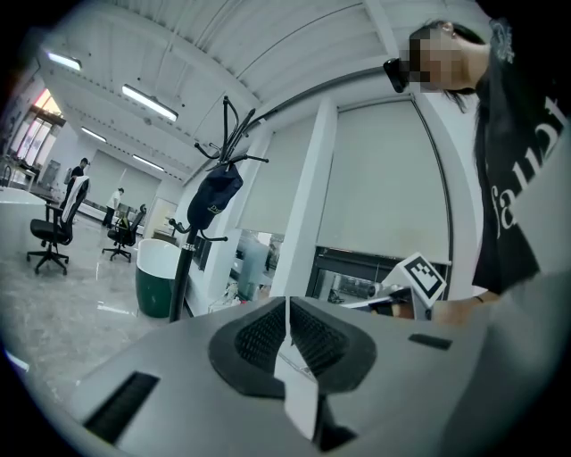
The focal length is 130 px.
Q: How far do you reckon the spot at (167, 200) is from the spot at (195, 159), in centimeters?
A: roughly 187.2cm
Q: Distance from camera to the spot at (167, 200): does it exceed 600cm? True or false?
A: false
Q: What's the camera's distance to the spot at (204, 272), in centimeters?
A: roughly 129.3cm
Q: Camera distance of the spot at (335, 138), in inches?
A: roughly 40.4in
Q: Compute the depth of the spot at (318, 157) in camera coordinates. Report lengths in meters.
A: roughly 0.819m
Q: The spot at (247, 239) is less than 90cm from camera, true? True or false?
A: false
